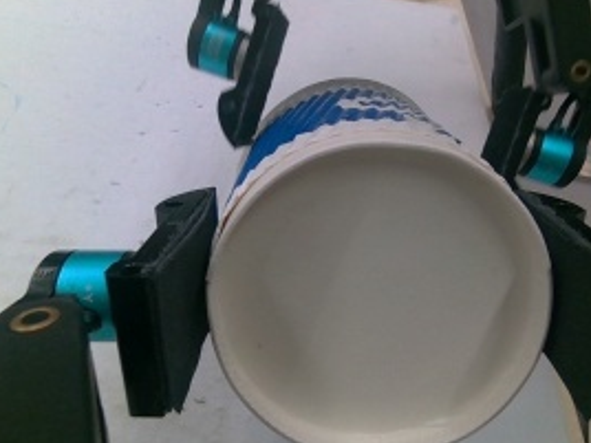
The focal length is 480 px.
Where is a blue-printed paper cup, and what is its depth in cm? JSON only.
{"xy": [380, 289], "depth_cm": 8.5}
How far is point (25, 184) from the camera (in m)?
0.253
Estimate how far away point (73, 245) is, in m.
0.232
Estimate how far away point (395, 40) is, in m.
0.388
